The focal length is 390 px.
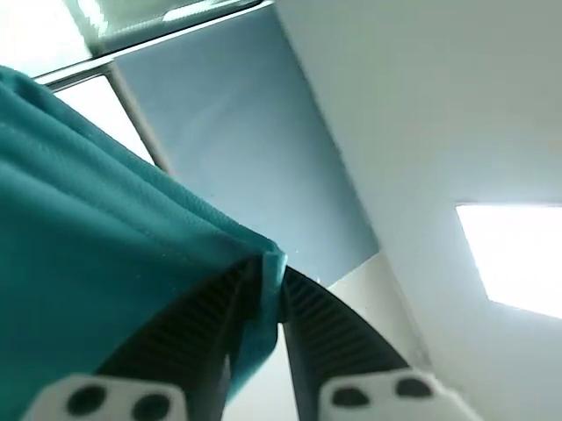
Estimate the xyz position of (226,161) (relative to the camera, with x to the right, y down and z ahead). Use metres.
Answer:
(-0.353, -0.274, 2.205)

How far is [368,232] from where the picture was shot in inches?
98.12

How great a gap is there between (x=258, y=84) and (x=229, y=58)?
20.5 cm

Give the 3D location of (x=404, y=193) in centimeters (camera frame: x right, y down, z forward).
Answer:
(60.9, -9.3, 209.9)

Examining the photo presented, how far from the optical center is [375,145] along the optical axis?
2.086 m

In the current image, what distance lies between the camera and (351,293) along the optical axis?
249.3 centimetres

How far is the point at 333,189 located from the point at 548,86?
131.7cm

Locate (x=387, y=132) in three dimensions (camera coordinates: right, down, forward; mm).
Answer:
(484, -389, 1954)

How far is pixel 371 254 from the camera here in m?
2.509

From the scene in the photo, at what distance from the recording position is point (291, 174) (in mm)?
2315

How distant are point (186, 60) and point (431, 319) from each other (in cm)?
209.7

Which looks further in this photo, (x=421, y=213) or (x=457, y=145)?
(x=421, y=213)

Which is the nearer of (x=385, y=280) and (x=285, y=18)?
(x=285, y=18)

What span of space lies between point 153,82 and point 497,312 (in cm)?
209.3

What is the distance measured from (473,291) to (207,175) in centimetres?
152.6

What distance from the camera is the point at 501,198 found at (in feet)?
5.262

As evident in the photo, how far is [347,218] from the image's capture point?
2.441 m

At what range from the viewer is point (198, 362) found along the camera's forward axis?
86mm

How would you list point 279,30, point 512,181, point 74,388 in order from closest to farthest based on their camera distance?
1. point 74,388
2. point 512,181
3. point 279,30

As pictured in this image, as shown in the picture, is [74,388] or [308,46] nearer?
[74,388]

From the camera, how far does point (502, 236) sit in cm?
166.4

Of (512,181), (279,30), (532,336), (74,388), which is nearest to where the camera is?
(74,388)

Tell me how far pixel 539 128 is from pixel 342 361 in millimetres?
1513
